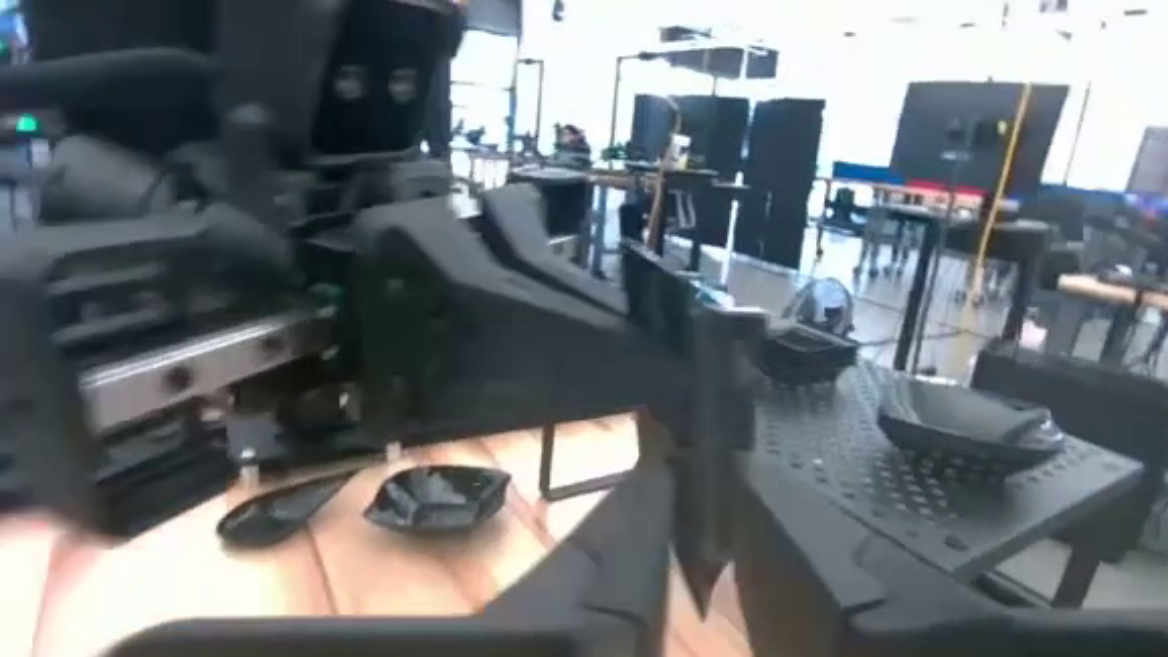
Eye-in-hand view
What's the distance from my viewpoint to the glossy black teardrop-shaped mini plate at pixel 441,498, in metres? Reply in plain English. Relative to the camera, the glossy black teardrop-shaped mini plate at pixel 441,498 sits at a depth of 0.460 metres.
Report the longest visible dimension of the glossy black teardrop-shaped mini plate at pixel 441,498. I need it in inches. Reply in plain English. In real life, the glossy black teardrop-shaped mini plate at pixel 441,498 is about 3.5 inches long.
